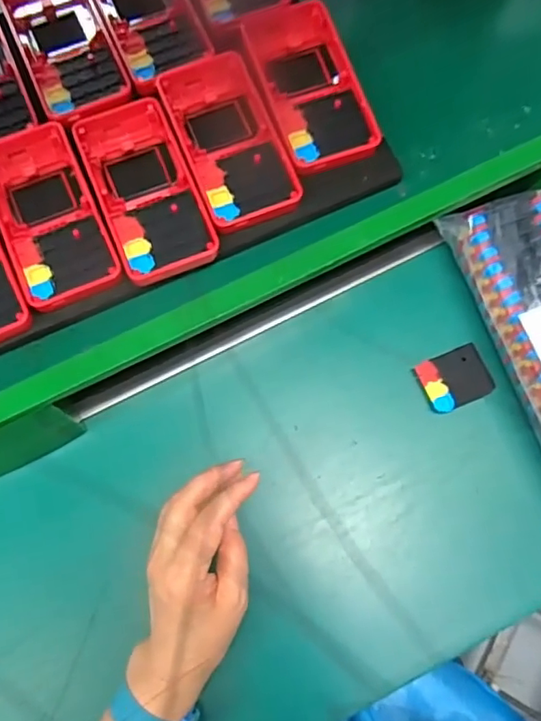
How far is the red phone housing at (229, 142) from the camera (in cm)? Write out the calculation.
Endpoints: (195, 62), (264, 221)
Real span ≈ 11.7 cm
Span in the image = √((264 − 195)² + (221 − 62)²) = 173 px
Focal length ≈ 540 px
Depth = focal length × real span / span in the image = 540 × 11.7 / 173 = 36.5 cm
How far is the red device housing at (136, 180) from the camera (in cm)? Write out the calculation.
Endpoints: (114, 108), (180, 274)
Real span ≈ 11.9 cm
Span in the image = √((180 − 114)² + (274 − 108)²) = 179 px
Depth = focal length × real span / span in the image = 540 × 11.9 / 179 = 35.9 cm
